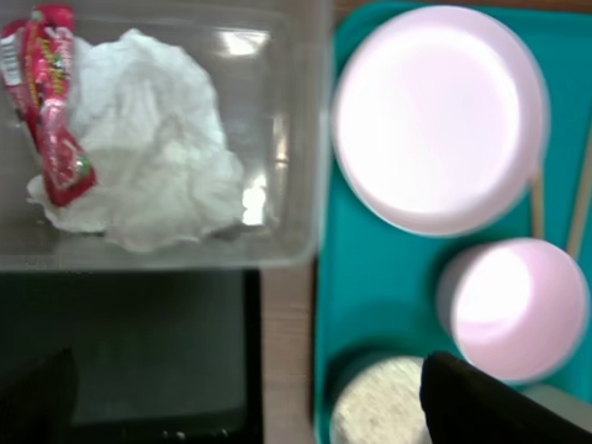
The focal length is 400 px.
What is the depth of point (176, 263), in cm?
24.3
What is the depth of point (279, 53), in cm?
32.3
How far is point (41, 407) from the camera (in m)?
0.079
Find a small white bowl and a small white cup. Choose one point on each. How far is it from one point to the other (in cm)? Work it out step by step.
Small white bowl: pixel (440, 106), depth ≈ 34.3 cm
Small white cup: pixel (512, 290), depth ≈ 36.6 cm
Offset in the image plane ≈ 18.0 cm
Depth offset = 36.6 - 34.3 = 2.3 cm
Distance = √(offset in the image plane² + depth offset²) = √(18.0² + 2.3²) = 18.1 cm
